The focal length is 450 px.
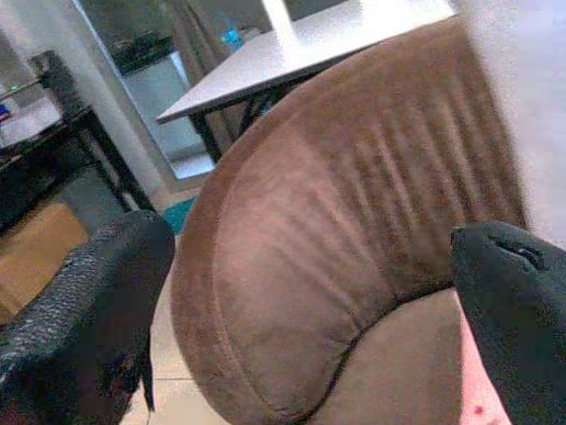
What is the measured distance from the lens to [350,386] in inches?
24.61

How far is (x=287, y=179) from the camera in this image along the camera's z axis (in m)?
0.640

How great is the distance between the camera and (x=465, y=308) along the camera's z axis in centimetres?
10.1

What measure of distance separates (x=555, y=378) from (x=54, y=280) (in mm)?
77

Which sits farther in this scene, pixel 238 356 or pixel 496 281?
pixel 238 356

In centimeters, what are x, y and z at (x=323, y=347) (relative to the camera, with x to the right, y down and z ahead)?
(5.6, 18.9, 62.9)

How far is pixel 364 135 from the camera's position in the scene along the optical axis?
650 mm

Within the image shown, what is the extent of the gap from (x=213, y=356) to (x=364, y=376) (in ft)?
0.730

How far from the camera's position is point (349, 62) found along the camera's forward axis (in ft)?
2.313

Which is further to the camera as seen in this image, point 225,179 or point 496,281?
point 225,179

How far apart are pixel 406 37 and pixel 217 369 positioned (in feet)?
1.800

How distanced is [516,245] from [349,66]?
657 millimetres

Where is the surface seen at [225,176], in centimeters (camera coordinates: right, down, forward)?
(-8.3, -5.3, 64.6)

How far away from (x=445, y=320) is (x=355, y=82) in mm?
373

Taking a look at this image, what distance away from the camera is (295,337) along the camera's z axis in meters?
0.592

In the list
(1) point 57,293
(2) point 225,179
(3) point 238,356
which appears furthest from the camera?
(2) point 225,179

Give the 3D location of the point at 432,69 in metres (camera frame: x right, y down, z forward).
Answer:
(0.214, -0.204, 0.634)

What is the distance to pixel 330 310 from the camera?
0.643 metres

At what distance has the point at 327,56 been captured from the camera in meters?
0.823

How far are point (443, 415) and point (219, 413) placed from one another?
27.5cm

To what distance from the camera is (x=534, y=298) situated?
71 millimetres

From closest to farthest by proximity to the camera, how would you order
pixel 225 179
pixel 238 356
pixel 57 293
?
pixel 57 293 < pixel 238 356 < pixel 225 179

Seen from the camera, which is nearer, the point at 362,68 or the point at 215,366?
the point at 215,366
